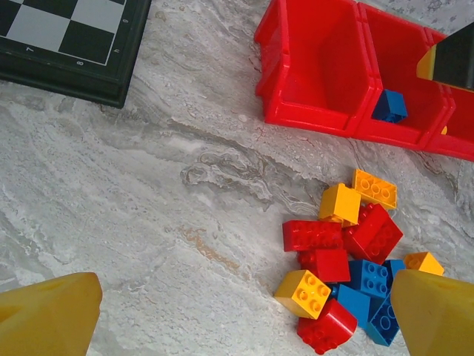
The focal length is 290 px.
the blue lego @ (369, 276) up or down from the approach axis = down
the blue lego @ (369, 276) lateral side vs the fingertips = right
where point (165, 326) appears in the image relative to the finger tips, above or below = below
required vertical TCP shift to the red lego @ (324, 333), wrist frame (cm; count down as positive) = 17
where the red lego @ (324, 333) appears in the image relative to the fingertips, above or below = below
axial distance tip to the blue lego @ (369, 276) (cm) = 16
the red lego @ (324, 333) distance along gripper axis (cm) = 11
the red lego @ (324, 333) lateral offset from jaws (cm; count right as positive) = 8
